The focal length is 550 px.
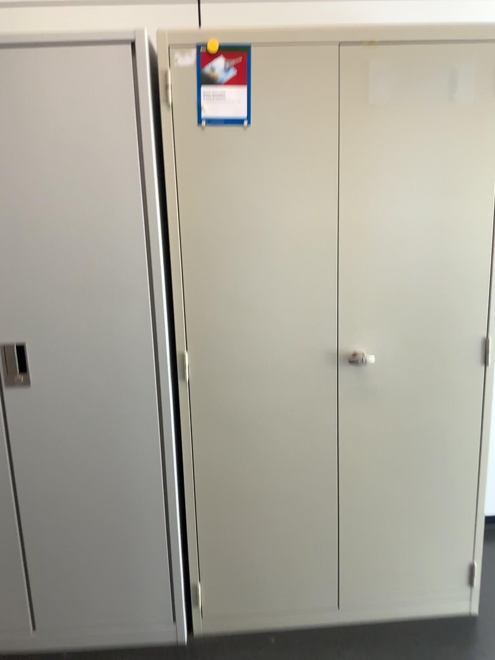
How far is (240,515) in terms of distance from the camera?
1802mm

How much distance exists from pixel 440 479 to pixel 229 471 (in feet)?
2.30

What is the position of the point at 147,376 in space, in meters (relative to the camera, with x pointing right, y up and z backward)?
(-0.31, -0.15, -1.65)

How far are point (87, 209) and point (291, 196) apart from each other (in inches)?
22.9

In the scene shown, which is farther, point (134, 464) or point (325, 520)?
point (325, 520)

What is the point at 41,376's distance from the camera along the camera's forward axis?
5.38 ft

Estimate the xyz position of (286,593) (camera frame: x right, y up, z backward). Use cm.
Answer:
(13, -90, -188)

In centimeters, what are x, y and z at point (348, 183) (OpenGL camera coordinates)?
(29, 42, -160)

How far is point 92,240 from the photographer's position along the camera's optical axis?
1563 mm

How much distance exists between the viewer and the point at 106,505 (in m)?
1.74

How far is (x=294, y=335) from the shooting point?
1689mm

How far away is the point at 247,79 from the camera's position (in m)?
1.52

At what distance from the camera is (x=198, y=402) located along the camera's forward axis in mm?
1714

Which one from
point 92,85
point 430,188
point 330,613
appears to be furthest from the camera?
point 330,613

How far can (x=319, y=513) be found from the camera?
5.98 feet

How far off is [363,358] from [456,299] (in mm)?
341

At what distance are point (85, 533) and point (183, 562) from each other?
0.33m

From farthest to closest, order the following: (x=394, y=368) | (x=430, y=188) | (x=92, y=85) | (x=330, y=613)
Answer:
(x=330, y=613)
(x=394, y=368)
(x=430, y=188)
(x=92, y=85)

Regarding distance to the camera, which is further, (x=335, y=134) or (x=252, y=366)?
(x=252, y=366)

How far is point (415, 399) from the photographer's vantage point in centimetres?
176

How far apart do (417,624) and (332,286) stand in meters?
1.22

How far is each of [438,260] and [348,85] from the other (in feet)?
1.89

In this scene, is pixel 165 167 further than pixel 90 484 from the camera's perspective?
No
